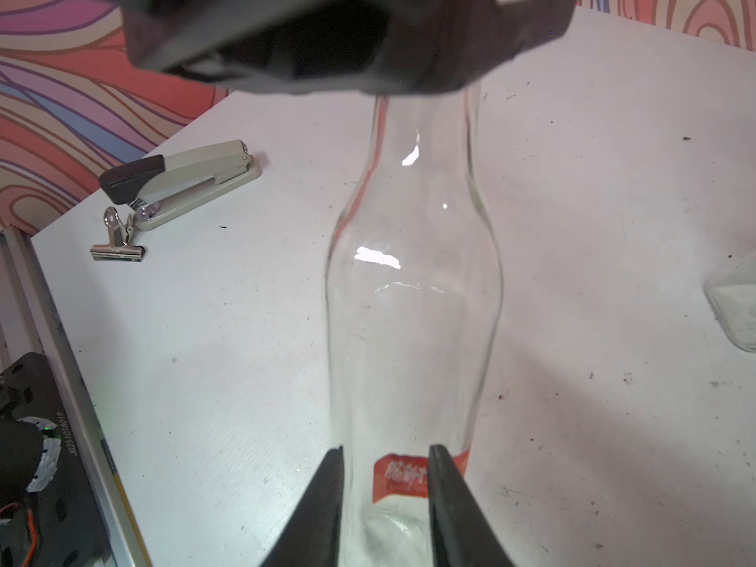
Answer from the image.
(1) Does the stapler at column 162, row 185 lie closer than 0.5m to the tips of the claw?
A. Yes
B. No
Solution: A. Yes
